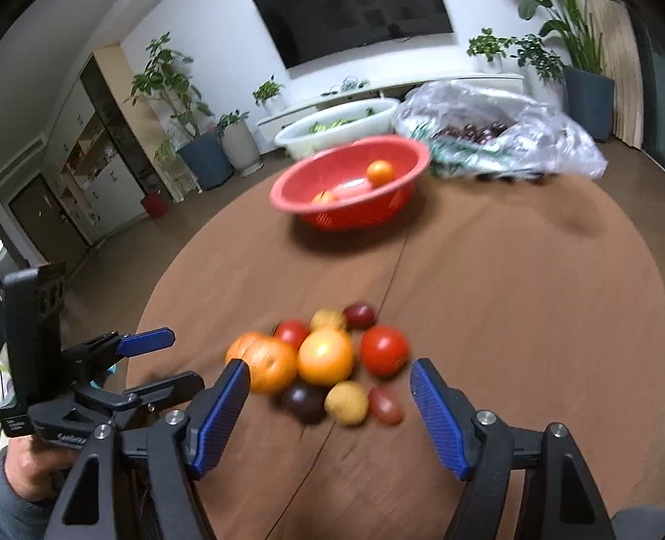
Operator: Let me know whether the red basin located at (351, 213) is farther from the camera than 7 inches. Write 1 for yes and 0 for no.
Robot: 1
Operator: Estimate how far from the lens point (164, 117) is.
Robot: 90.0 inches
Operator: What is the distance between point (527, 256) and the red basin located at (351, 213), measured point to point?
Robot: 6.8 inches
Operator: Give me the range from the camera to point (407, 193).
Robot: 10.9 inches
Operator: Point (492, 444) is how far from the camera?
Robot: 2.2 inches
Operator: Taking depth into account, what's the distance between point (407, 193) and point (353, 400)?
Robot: 8.4 inches
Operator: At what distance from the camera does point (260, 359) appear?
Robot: 6.2 inches
